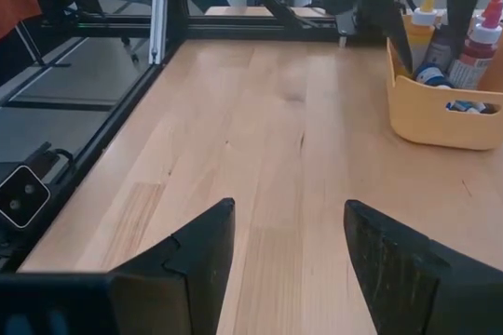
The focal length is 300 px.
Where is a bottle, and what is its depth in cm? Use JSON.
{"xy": [469, 66], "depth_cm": 35.3}
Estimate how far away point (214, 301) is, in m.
0.081
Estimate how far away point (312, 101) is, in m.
0.410
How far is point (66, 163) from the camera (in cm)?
32.1
